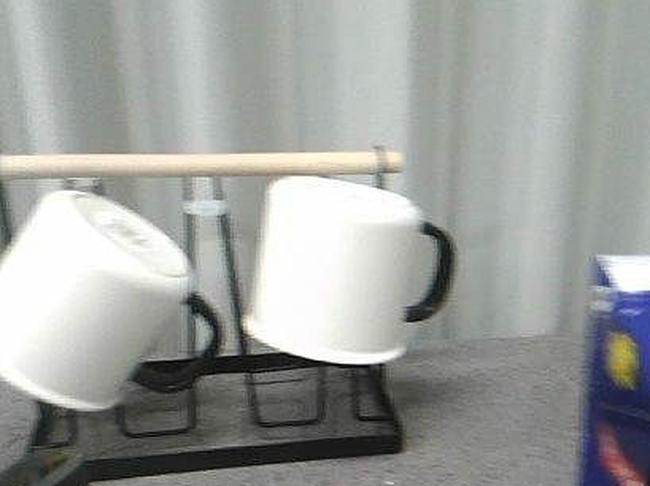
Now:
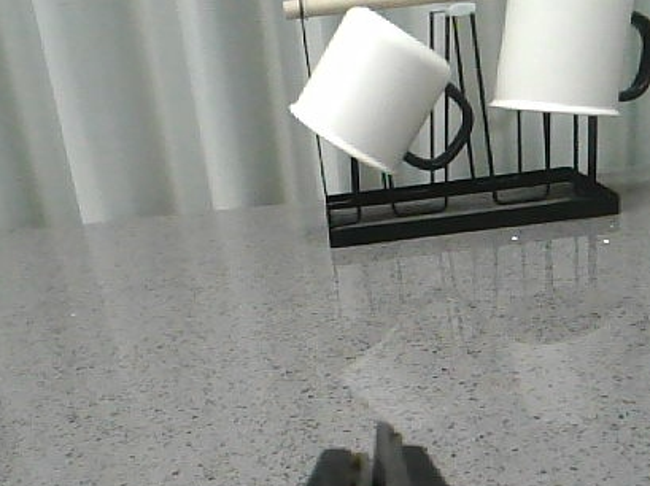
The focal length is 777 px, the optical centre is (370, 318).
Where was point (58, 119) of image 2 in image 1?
out of view
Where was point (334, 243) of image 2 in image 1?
hidden
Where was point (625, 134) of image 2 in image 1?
hidden
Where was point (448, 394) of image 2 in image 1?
out of view
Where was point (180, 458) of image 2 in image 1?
out of view
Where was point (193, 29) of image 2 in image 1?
out of view
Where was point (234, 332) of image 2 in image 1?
out of view
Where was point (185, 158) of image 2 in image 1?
out of view
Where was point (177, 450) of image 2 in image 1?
out of view
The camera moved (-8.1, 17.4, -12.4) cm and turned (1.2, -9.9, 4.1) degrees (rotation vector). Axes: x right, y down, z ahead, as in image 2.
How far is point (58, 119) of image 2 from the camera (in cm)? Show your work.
In image 1: out of view, so can't triangulate
Estimated depth ≈ 74.4 cm
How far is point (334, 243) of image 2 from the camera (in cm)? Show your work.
In image 1: hidden, so can't triangulate
Estimated depth ≈ 60.5 cm
